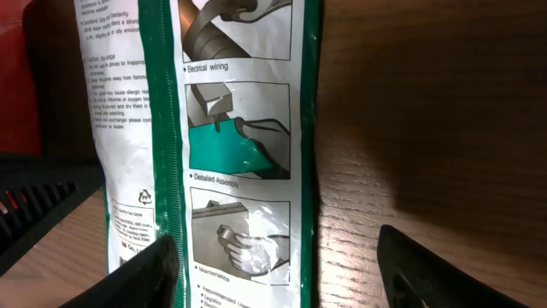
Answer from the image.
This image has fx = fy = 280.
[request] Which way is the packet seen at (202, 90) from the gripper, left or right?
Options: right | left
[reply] left
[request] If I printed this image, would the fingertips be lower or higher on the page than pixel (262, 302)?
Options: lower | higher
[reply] higher
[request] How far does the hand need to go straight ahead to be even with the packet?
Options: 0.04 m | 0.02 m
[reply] 0.04 m
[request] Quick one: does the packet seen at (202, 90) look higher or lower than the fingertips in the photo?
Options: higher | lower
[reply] higher
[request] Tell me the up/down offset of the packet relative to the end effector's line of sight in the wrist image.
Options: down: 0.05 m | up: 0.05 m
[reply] up: 0.05 m
